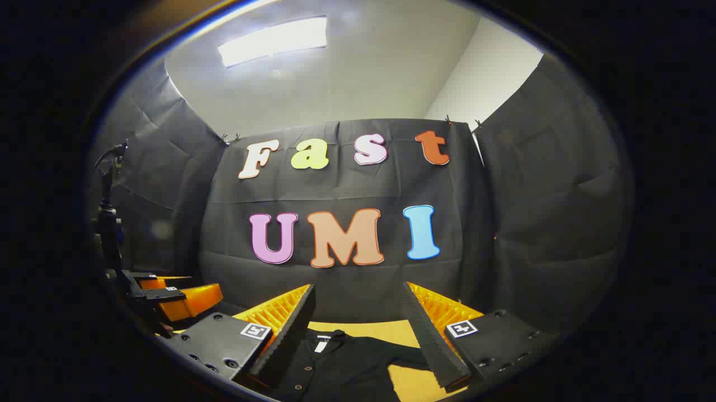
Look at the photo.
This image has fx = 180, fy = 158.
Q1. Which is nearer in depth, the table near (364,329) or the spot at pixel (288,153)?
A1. table near (364,329)

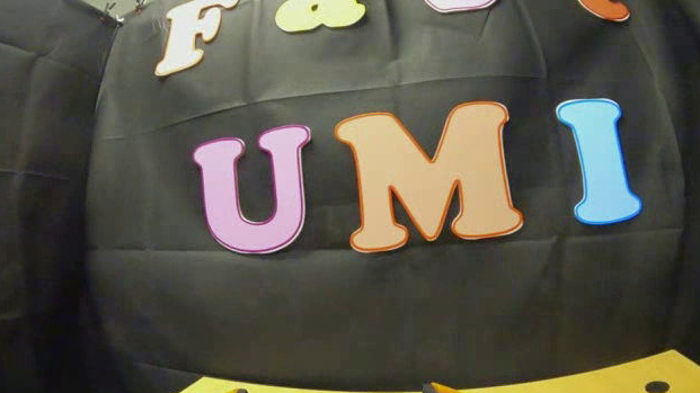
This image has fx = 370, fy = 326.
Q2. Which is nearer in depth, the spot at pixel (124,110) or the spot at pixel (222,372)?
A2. spot at pixel (222,372)

